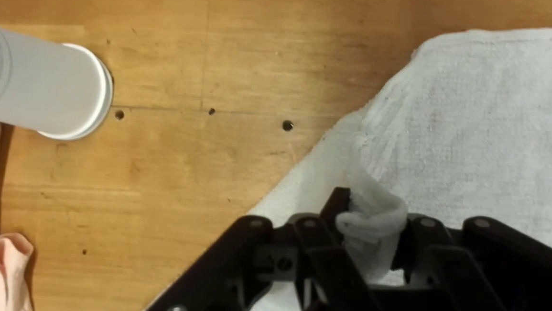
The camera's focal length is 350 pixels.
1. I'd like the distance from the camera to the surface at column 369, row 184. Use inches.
approx. 6.1 inches
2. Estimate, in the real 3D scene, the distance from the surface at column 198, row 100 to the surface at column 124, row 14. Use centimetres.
approx. 11.0 centimetres
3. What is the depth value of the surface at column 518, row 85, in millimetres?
approx. 262 millimetres
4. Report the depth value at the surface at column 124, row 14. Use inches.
approx. 13.2 inches
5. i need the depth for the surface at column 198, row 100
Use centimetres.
approx. 31.8 centimetres
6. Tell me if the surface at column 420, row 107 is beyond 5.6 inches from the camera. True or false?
true
